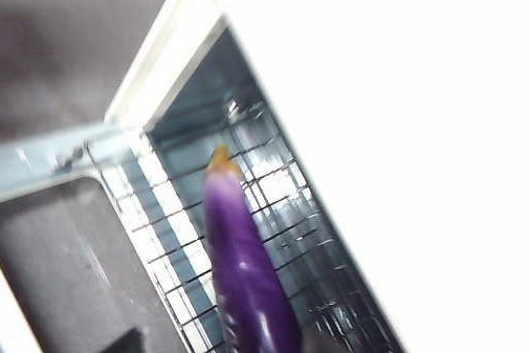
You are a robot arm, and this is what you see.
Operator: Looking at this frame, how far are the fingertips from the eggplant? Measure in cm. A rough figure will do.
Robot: My estimate: 14 centimetres.
